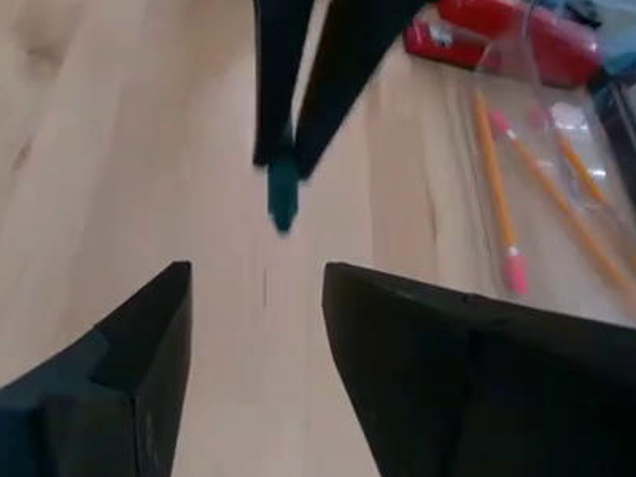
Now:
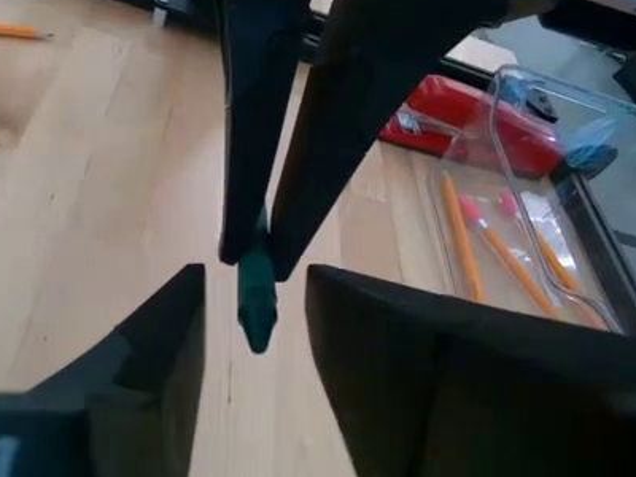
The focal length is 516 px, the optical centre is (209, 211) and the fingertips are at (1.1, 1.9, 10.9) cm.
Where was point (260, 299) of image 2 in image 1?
[285, 195]
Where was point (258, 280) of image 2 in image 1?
[284, 180]
